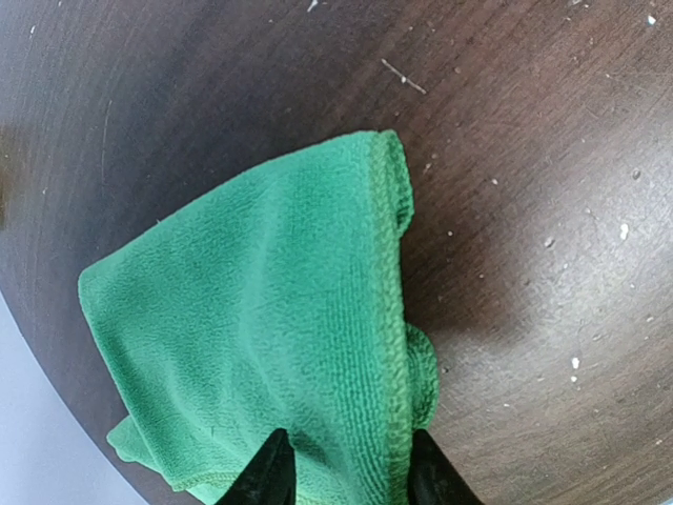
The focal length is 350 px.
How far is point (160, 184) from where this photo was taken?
15.1cm

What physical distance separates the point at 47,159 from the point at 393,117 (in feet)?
0.83

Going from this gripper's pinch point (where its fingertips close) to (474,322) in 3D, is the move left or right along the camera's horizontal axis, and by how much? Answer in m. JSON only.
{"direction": "right", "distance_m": 0.045}

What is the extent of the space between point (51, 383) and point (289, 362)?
0.45 meters

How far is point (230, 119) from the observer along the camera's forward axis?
128 mm

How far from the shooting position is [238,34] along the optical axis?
116mm

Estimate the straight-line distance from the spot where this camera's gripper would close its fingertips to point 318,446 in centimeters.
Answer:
1.2

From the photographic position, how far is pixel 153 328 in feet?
0.46

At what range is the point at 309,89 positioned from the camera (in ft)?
0.37

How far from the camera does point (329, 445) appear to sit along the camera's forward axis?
8.2 centimetres

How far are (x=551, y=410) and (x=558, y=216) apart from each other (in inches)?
3.05

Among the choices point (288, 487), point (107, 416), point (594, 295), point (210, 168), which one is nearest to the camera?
point (288, 487)

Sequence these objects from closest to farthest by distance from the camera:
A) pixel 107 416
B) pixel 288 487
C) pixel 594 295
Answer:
pixel 288 487 → pixel 594 295 → pixel 107 416

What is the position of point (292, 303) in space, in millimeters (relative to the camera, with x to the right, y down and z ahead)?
(-14, 11, 94)

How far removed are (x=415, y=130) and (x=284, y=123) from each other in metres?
0.05

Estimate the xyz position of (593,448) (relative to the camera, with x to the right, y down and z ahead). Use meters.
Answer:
(0.108, 0.081, 0.113)

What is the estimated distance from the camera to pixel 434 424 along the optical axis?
5.40 inches

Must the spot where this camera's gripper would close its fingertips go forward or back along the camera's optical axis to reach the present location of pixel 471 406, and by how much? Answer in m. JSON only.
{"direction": "forward", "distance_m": 0.035}

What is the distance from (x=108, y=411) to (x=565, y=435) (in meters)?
0.35

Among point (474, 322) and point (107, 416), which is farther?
point (107, 416)

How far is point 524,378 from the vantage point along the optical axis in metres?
0.12

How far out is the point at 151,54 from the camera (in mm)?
133

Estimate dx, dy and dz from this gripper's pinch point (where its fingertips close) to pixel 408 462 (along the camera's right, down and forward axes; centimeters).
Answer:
(1.4, -0.5, -1.8)

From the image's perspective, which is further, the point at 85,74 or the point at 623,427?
the point at 85,74

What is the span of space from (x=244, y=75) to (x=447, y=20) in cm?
7.8

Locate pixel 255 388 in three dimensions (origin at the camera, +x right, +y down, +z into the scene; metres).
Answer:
(-0.030, 0.042, 0.111)

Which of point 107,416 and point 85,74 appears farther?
point 107,416
